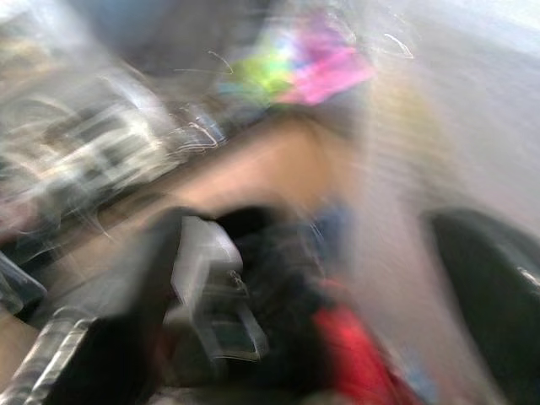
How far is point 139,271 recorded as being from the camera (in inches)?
2.78

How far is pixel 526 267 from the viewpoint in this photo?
0.218 ft

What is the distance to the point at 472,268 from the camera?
3.23 inches

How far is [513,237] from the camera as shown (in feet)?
0.242

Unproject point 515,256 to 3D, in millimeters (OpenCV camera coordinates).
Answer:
(50, 12, 70)

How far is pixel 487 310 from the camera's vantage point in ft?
0.253

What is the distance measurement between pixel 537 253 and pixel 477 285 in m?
0.016

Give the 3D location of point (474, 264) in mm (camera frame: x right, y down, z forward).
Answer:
(49, 16, 82)

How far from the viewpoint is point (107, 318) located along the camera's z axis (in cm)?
6.2

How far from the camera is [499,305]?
7.4 centimetres

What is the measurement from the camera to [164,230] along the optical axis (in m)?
0.081

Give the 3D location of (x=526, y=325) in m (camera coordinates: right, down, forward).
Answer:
(0.050, 0.025, 0.067)

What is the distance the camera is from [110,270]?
69 millimetres
